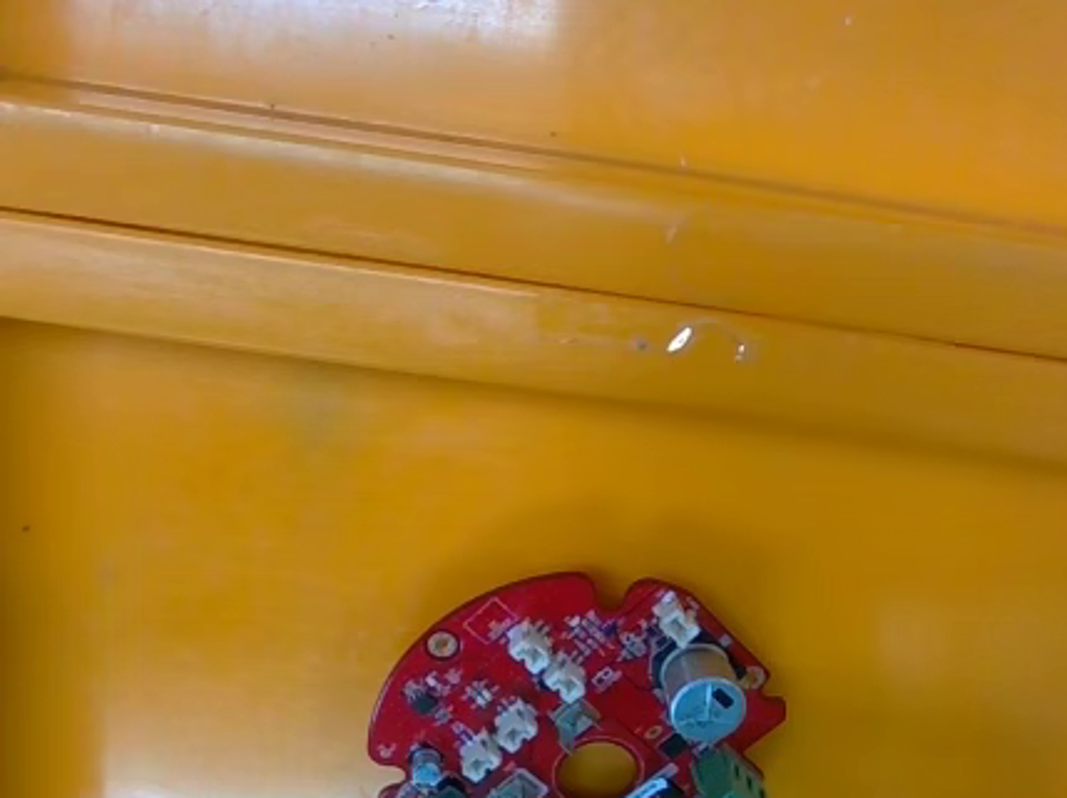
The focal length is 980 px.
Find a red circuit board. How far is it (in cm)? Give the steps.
Location: (461, 677)
Opposite edges: (372, 723), (747, 746)
Size in the image = sqrt((747 - 372)^2 + (746 - 723)^2) = 376 px
Actual size: about 8.7 cm
Distance from the camera = focal length * actual size / size in the image = 980 * 8.7 / 376 = 22.7 cm
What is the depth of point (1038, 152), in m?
0.191
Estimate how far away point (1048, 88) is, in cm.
18.8
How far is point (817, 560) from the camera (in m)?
0.218
